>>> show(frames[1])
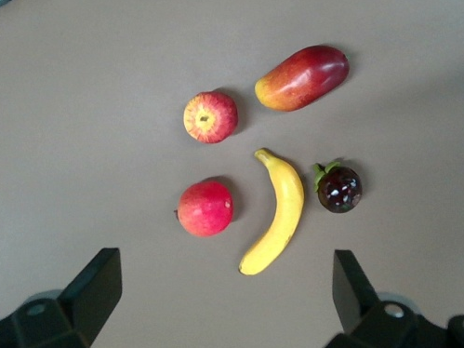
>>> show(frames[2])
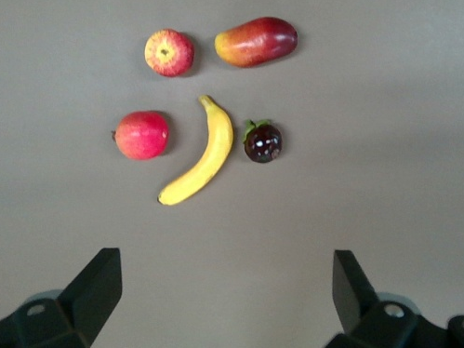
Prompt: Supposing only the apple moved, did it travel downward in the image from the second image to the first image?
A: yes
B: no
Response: A

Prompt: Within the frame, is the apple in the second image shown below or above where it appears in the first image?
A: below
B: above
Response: B

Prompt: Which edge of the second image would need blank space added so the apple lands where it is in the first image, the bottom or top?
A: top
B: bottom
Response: A

